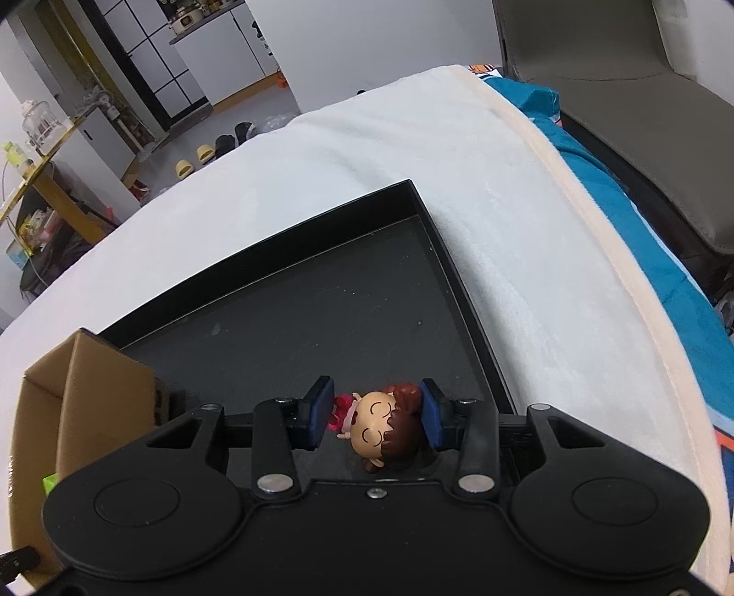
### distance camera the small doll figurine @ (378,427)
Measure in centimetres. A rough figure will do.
12

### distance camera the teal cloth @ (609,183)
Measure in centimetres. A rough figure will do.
22

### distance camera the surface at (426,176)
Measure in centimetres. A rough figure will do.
27

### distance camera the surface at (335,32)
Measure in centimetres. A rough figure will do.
96

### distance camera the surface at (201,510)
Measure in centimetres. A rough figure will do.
5

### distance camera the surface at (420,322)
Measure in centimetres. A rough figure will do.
21

